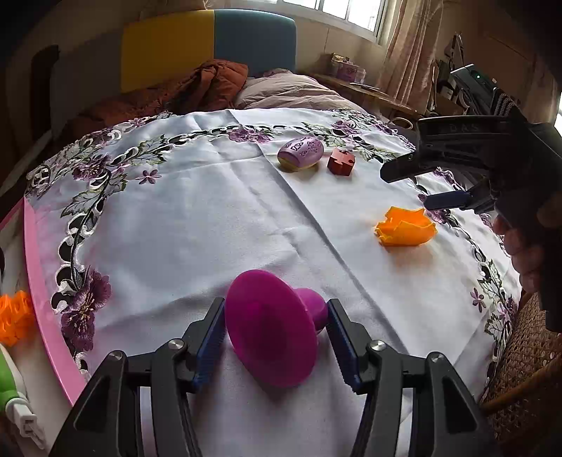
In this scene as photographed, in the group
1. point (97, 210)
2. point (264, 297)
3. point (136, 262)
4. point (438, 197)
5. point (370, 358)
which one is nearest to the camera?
point (370, 358)

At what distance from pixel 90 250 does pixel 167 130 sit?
0.225m

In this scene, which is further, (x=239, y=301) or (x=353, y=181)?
(x=353, y=181)

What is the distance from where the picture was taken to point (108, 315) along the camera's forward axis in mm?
102

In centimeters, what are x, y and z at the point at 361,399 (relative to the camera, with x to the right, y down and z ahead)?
(4.9, 8.9, 9.4)

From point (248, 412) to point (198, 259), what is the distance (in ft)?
0.335

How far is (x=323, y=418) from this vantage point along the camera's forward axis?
0.284 feet

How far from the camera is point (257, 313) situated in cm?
9.5

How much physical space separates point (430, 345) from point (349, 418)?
0.083 meters

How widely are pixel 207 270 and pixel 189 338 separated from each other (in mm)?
62

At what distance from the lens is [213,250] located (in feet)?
0.488

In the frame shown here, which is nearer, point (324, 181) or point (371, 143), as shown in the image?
point (324, 181)

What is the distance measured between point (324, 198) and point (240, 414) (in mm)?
193

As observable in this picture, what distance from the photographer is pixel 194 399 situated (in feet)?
0.280

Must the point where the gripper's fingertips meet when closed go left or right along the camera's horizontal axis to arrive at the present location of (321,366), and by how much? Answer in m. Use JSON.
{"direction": "right", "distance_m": 0.026}

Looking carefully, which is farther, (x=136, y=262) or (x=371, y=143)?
(x=371, y=143)

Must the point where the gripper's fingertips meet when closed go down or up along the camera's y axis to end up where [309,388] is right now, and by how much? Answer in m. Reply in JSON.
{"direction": "down", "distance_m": 0.043}

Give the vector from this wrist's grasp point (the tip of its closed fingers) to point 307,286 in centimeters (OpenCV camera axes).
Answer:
(2.1, -0.8, 1.0)

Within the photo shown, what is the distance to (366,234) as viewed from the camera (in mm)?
184

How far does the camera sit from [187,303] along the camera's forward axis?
11.9 centimetres

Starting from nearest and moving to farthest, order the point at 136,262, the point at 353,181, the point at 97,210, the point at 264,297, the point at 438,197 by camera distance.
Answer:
1. the point at 264,297
2. the point at 136,262
3. the point at 97,210
4. the point at 438,197
5. the point at 353,181

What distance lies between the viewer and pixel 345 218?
0.639 feet

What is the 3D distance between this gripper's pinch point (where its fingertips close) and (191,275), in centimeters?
5.7

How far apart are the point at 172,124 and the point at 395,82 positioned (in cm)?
160.8

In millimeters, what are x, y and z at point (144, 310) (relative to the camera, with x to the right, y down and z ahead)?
(-80, 39, 110)

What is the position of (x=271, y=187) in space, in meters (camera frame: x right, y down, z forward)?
(-0.005, -0.056, 0.206)

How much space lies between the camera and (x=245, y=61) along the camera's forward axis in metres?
0.640
